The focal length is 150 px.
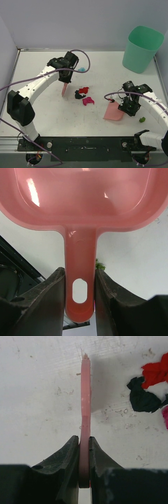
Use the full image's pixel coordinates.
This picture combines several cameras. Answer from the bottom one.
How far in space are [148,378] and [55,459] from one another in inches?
9.15

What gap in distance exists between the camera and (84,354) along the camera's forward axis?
266mm

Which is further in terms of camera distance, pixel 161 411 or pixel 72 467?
pixel 161 411

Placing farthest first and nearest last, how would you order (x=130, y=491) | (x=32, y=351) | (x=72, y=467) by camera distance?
(x=32, y=351), (x=72, y=467), (x=130, y=491)

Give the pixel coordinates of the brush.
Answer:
(85, 402)

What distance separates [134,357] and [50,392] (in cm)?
17.0

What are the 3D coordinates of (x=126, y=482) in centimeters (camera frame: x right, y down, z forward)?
(0.9, 1.3, 3.2)

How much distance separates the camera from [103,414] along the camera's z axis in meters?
0.303

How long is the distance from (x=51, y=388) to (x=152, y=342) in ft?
0.652

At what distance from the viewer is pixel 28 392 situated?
32.1 centimetres

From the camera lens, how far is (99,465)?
77 millimetres

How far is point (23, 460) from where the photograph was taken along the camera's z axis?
40.0 centimetres

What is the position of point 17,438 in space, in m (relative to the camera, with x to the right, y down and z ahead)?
(-0.163, 0.046, 0.375)

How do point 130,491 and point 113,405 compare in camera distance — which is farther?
point 113,405

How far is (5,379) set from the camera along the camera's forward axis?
32.2cm

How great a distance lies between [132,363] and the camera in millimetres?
257

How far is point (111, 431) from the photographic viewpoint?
31.3 cm

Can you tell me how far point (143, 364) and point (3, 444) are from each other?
1.229 ft
